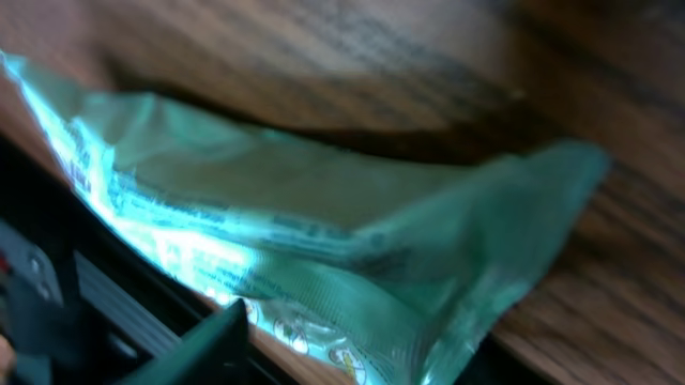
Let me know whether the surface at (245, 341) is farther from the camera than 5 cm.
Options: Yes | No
Yes
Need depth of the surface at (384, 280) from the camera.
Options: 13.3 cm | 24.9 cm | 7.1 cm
7.1 cm
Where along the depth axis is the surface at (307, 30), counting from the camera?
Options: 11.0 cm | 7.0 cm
7.0 cm
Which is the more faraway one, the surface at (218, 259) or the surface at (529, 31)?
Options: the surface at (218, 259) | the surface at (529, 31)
the surface at (218, 259)
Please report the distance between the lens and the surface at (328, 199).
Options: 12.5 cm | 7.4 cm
7.4 cm
